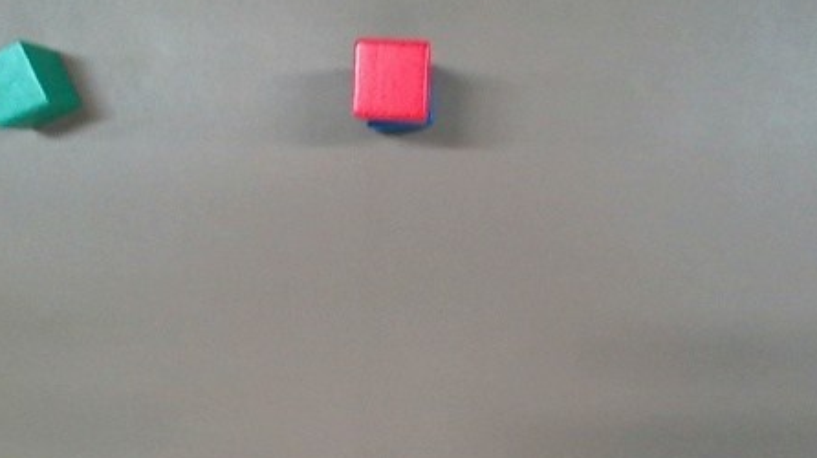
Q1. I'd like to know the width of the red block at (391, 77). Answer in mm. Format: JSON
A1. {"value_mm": 49}

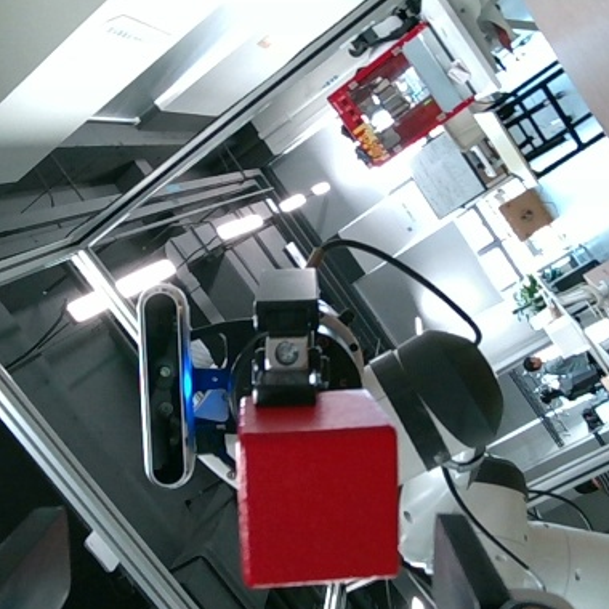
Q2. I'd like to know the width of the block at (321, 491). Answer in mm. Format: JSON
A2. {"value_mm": 46}

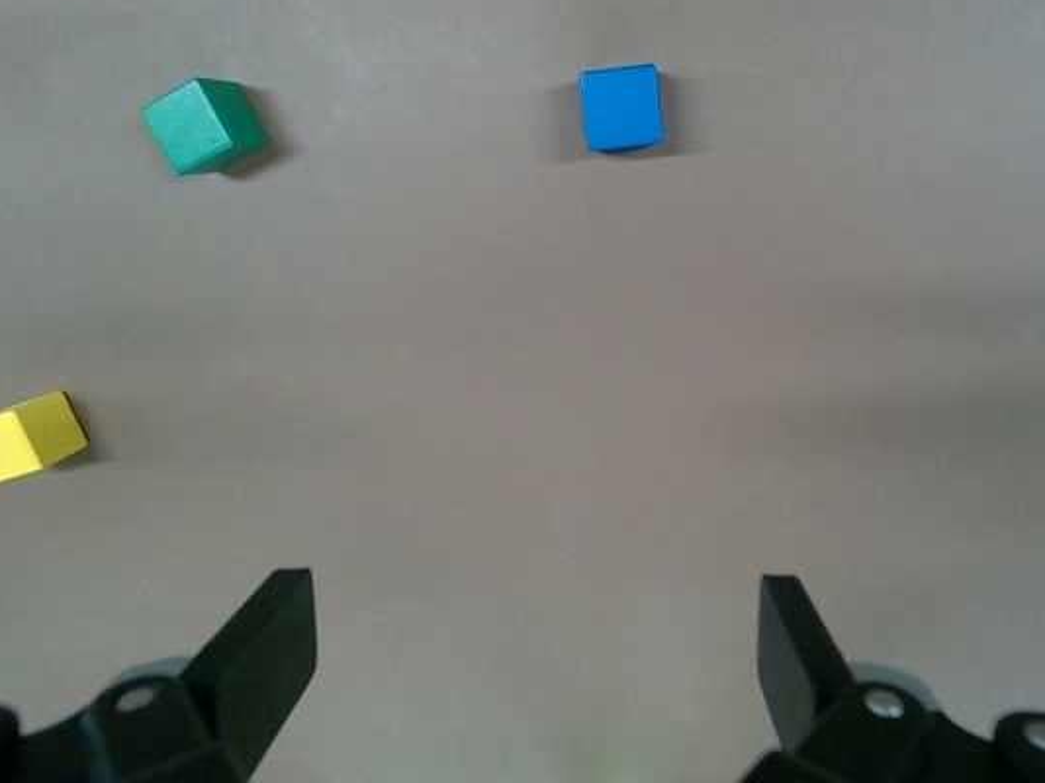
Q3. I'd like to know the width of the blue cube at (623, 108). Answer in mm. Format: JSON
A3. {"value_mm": 51}

